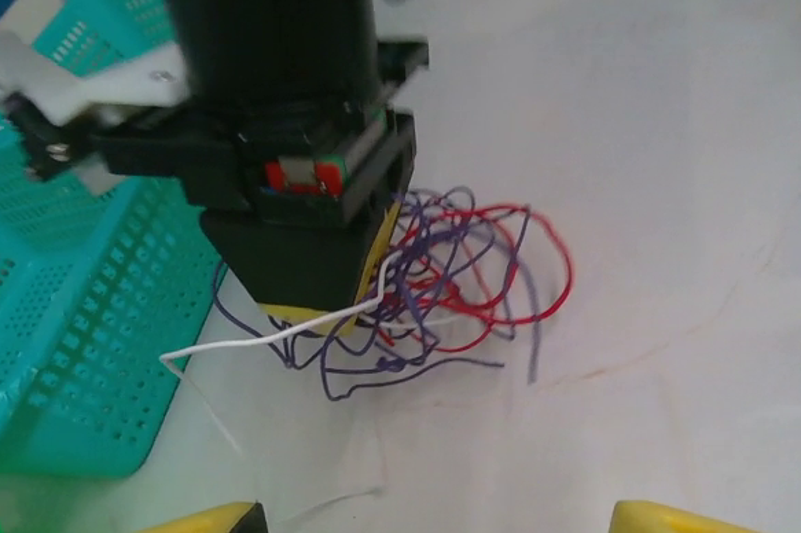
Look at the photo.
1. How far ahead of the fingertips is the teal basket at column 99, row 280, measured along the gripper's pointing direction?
18.3 cm.
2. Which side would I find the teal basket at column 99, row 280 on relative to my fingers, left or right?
Left.
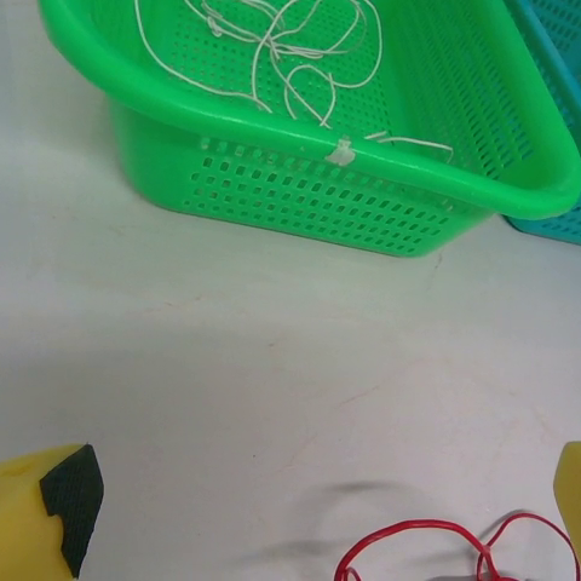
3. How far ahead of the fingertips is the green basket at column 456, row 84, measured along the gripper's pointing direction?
30.2 cm.
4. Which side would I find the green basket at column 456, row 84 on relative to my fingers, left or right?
Right.
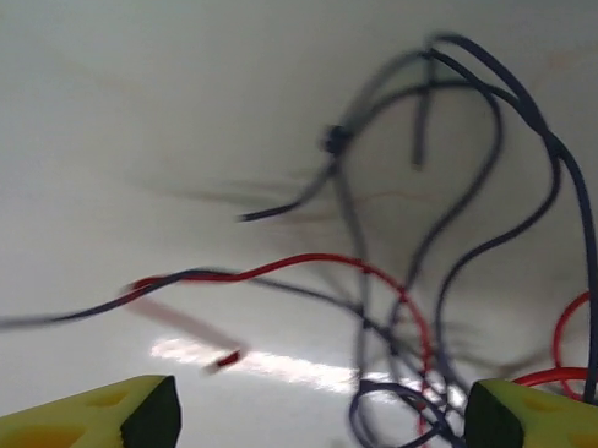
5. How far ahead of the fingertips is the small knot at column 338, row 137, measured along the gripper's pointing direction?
5.5 cm.
